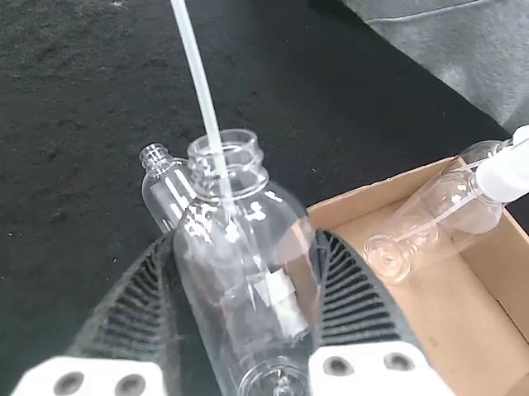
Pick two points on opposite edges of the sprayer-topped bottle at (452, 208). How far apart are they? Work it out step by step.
True size ≈ 4.1 cm
Edge pixels: (433, 179), (475, 241)
Size in pixels = √((475 − 433)² + (241 − 179)²) = 75 px
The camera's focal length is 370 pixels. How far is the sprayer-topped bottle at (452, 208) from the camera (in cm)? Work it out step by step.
Depth = focal length × true size / size in pixels = 370 × 4.1 / 75 = 20.2 cm
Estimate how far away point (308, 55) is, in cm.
37.4
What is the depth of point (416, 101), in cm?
37.4
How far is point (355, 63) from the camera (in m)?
0.39
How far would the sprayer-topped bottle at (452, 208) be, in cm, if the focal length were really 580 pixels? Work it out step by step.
Depth = focal length × true size / size in pixels = 580 × 4.1 / 75 = 31.7 cm
